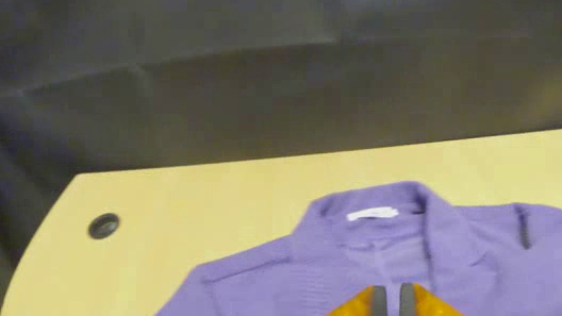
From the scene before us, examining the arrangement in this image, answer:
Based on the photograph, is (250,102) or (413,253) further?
(250,102)

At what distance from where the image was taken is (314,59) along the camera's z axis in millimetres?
474

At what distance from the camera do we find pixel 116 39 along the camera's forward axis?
490 millimetres

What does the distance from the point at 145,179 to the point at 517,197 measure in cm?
55.3

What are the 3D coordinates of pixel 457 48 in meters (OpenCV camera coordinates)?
(0.243, -0.182, 0.416)

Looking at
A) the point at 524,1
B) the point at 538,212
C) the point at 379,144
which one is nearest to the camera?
the point at 538,212

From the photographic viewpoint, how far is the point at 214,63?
0.49 metres

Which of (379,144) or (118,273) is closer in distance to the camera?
(118,273)

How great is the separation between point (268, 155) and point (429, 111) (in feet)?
0.90

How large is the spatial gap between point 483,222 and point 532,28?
0.35 metres

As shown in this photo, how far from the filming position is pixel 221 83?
1.665 ft

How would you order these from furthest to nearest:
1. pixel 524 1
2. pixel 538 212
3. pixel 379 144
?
pixel 379 144 → pixel 524 1 → pixel 538 212

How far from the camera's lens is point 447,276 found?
0.24 m

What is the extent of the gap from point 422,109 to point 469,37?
0.15 m

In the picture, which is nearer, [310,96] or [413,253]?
[413,253]

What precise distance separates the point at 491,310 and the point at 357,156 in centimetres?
33.0

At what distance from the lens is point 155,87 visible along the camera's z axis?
0.53m

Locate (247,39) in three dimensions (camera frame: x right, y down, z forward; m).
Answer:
(-0.057, -0.188, 0.465)

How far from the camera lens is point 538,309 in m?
0.18

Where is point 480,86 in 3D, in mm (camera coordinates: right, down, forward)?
(300, -128, 446)

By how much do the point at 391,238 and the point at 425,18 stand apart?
342 millimetres

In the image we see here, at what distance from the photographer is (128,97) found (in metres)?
0.54

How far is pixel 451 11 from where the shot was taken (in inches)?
15.32
